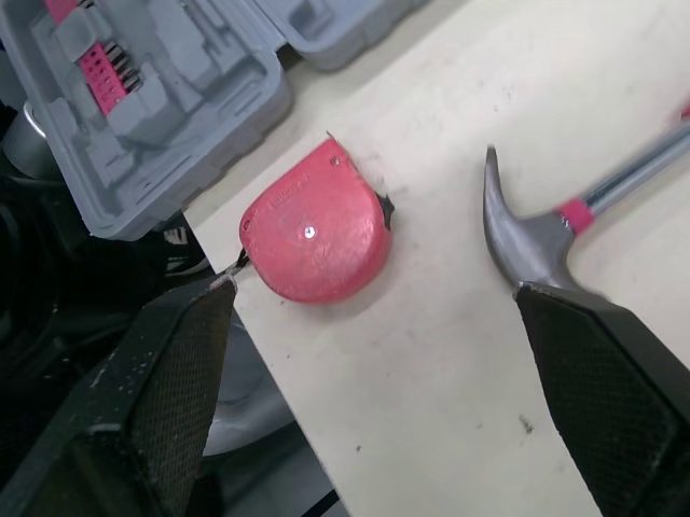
I want to know how far pixel (363, 417) is from pixel (210, 175).
(A) 125 millimeters (B) 64 millimeters
-> A
Which of pixel (394, 18) and pixel (427, 462) is at the front, depth-wise?
(A) pixel (427, 462) (B) pixel (394, 18)
-> A
Is the camera more than 97 millimeters away from pixel (363, 417)?
(A) Yes (B) No
-> A
Less than 230 millimeters from the camera: is that where pixel (439, 47) is?
(A) No (B) Yes
-> B
Determine whether pixel (210, 175) or pixel (618, 335) is closer to the camera.
(A) pixel (618, 335) (B) pixel (210, 175)
-> A
